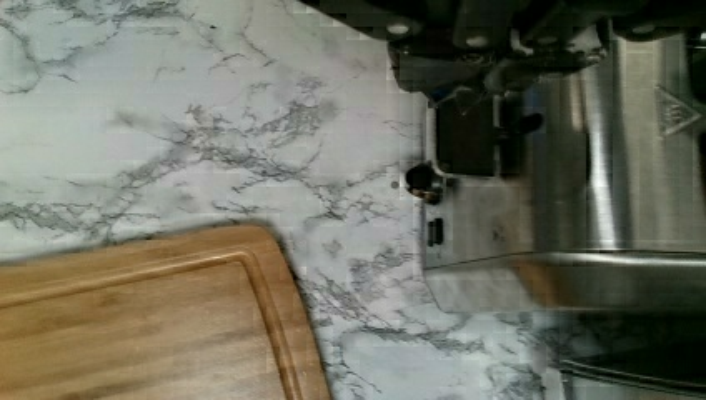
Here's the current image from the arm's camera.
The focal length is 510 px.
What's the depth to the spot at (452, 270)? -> 11.1 in
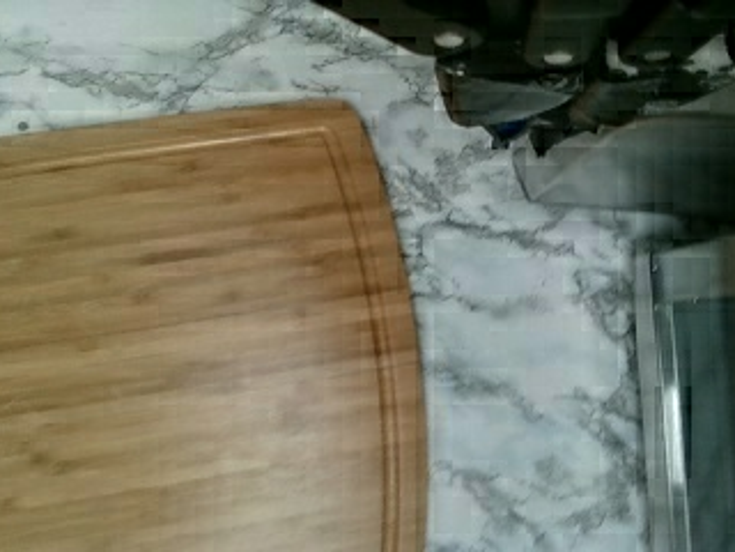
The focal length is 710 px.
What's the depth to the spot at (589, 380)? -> 17.4 in
